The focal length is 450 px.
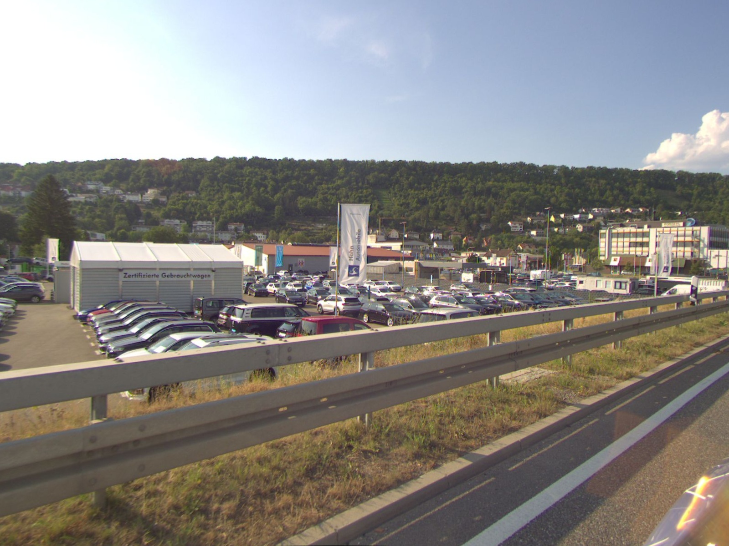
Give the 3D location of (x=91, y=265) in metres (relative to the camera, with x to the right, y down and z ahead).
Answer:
(-18.66, -0.50, 29.88)

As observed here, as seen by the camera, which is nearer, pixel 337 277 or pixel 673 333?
pixel 673 333

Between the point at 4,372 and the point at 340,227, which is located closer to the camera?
the point at 4,372

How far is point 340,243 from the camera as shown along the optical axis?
77.3ft

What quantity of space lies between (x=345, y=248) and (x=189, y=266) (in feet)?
53.1

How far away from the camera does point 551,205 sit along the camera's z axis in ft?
171

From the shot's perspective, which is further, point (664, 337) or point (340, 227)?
point (340, 227)

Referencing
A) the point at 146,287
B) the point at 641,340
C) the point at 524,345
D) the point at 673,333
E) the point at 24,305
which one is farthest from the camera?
the point at 24,305

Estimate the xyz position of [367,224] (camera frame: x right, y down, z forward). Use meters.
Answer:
(0.15, -2.43, 23.18)

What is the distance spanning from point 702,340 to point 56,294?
46.9 meters

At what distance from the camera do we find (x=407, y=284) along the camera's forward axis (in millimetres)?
75884

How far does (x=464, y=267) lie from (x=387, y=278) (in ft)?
45.3

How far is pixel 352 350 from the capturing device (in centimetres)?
1833

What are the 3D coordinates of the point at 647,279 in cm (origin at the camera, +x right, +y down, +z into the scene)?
(4827, 95, 8046)

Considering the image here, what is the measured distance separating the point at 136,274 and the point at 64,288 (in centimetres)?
1482

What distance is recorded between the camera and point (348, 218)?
2333 cm

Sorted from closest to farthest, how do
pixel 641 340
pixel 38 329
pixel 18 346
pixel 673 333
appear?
1. pixel 641 340
2. pixel 673 333
3. pixel 18 346
4. pixel 38 329

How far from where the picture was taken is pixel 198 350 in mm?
12482

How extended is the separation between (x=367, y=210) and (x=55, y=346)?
16133 mm

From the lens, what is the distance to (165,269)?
3280cm

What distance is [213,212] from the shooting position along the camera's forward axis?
58.0m

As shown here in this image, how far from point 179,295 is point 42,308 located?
41.1ft

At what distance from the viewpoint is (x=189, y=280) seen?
3390cm
